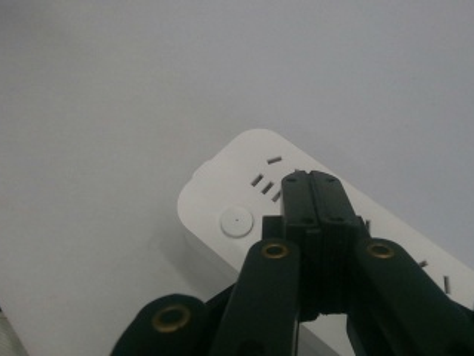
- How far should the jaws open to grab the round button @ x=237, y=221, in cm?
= 1.4
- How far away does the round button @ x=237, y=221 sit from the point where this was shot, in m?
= 0.146
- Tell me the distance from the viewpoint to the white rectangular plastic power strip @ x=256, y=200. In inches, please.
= 6.0
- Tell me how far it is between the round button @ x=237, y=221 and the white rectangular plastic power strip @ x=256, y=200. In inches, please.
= 0.6
